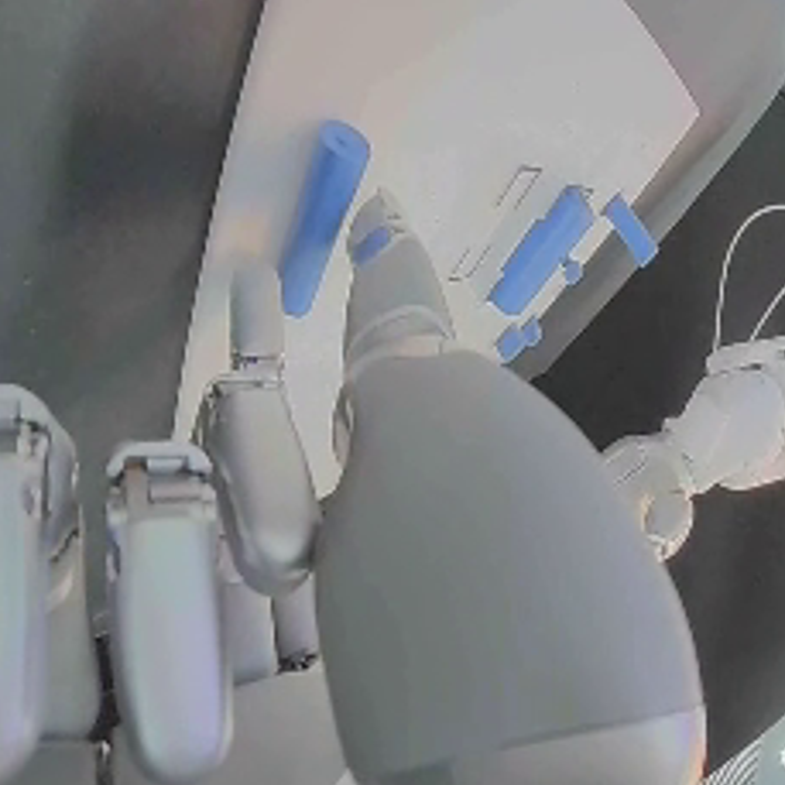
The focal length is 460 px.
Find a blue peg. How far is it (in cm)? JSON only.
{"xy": [323, 217], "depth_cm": 11.6}
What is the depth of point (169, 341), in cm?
14.5
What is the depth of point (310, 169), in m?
0.121
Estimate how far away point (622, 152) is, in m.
0.240
